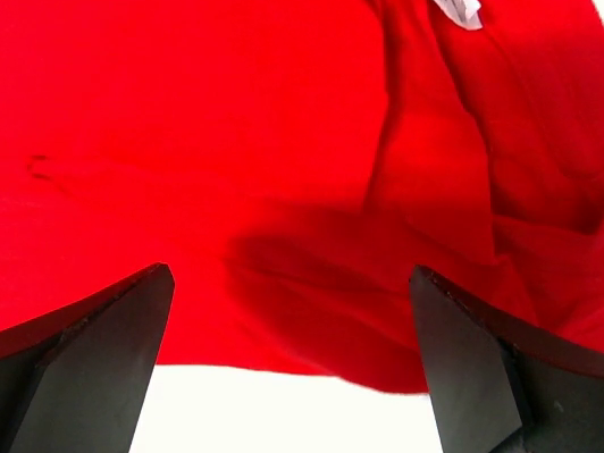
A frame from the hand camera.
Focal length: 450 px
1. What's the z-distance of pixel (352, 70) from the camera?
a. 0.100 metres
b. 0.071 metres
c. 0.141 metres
c
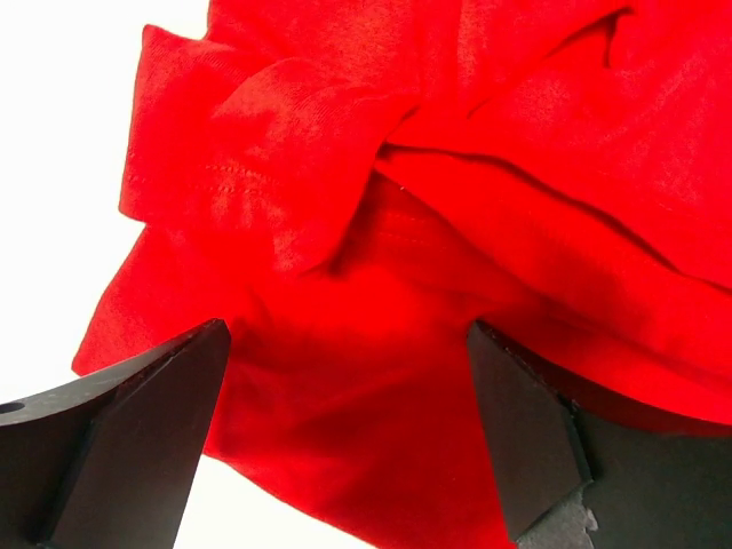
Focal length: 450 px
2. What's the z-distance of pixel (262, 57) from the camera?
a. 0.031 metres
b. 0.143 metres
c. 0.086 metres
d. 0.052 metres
b
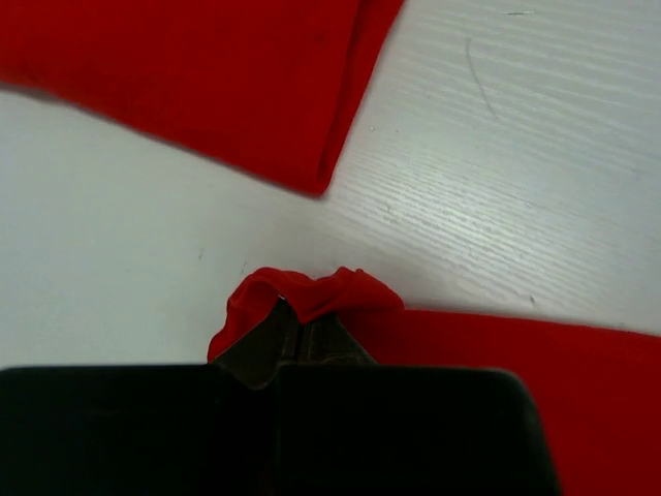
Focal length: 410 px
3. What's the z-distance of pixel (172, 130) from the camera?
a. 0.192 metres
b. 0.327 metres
a
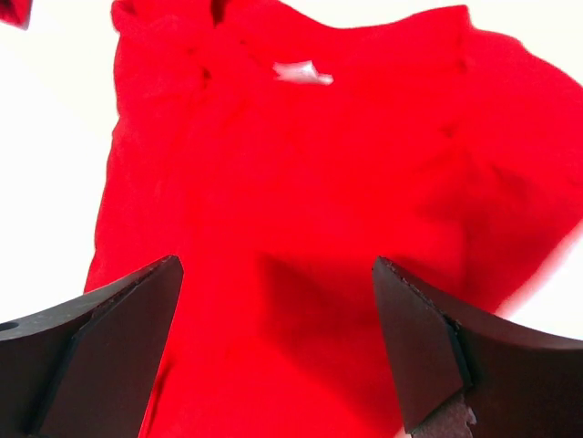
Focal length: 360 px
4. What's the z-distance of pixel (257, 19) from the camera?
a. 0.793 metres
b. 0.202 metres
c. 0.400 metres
b
